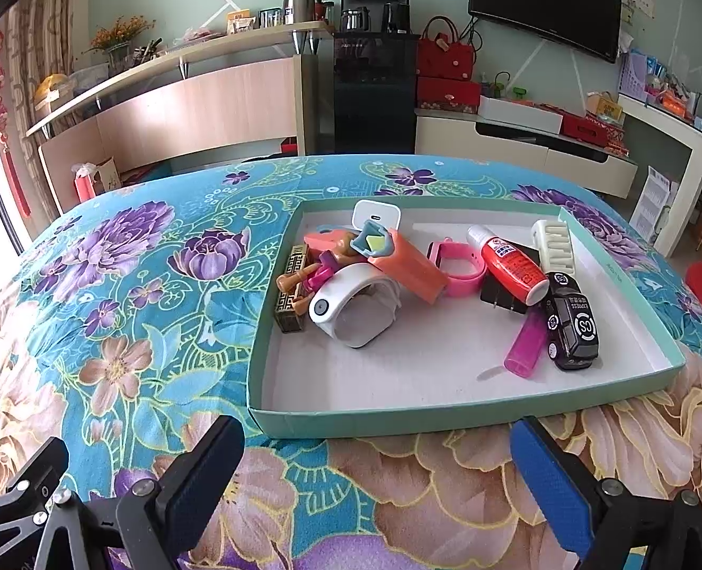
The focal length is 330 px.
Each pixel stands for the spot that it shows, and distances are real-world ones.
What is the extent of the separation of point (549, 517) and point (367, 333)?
0.155 metres

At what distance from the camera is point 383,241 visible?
178 millimetres

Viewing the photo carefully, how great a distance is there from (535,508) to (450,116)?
4.782ft

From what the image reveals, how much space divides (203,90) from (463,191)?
144.3 centimetres

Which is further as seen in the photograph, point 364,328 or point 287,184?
point 287,184

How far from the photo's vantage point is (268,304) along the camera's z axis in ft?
0.690

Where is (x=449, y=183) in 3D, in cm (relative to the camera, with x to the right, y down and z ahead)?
(12.8, -13.8, 40.6)

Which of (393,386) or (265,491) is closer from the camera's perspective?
(265,491)

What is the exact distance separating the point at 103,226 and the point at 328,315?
450mm

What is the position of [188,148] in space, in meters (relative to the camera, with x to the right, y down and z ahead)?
(-0.834, -0.720, 1.418)

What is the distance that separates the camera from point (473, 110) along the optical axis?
1.332m

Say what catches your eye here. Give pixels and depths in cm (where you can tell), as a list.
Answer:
- black toy car [571, 328]: 17.1 cm
- orange toy [408, 267]: 18.2 cm
- white curved plastic band [353, 304]
- floral teal cloth [154, 334]: 22.4 cm
- pink translucent lighter [527, 343]: 18.8 cm

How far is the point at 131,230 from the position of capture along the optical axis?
37.1 centimetres

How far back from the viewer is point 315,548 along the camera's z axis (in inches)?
4.43

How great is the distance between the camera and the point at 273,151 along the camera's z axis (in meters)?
1.627

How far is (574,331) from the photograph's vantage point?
0.169 m

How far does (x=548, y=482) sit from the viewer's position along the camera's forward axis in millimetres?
67

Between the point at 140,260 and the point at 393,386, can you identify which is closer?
the point at 393,386
